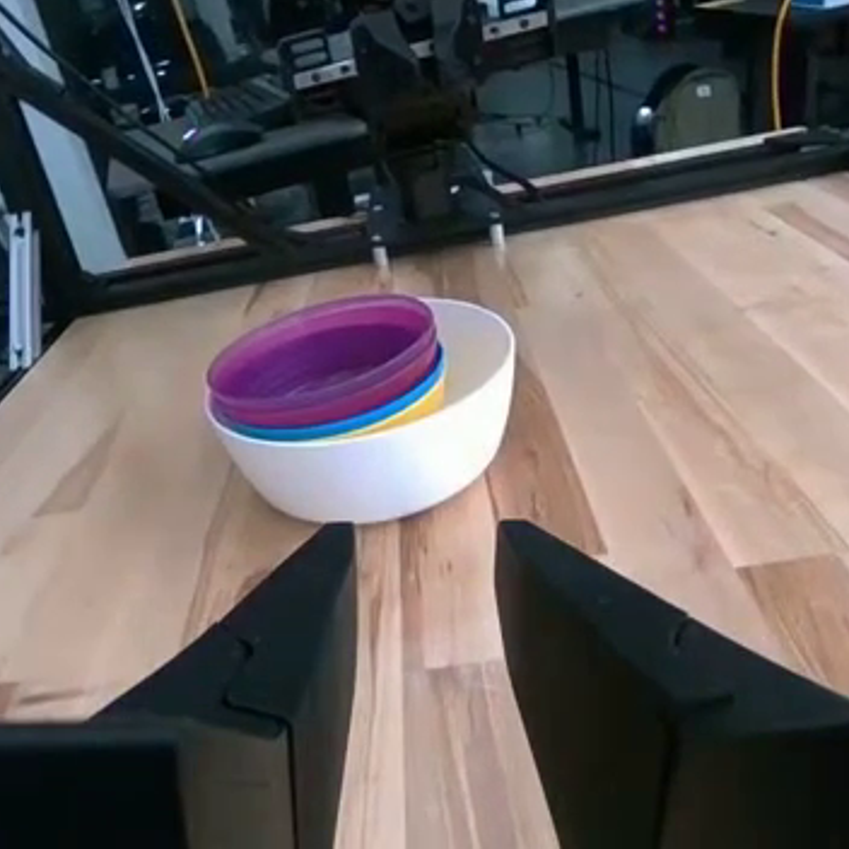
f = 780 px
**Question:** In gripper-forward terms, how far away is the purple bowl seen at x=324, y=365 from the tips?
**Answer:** 33.1 centimeters

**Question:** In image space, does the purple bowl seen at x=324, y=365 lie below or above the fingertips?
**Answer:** Above

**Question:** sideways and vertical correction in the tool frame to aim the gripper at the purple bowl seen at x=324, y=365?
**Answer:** Left: 2.9 centimeters, then down: 7.3 centimeters

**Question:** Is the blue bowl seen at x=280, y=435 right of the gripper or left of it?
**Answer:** Left

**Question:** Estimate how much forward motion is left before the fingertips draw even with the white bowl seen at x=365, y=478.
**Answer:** 21.8 centimeters

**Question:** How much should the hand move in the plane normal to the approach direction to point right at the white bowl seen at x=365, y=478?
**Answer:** Left: 0.7 centimeters, then down: 9.1 centimeters

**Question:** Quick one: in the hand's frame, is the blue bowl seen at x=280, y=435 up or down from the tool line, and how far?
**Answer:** Down: 7.4 centimeters

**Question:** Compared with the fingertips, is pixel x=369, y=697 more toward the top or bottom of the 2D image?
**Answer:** Bottom

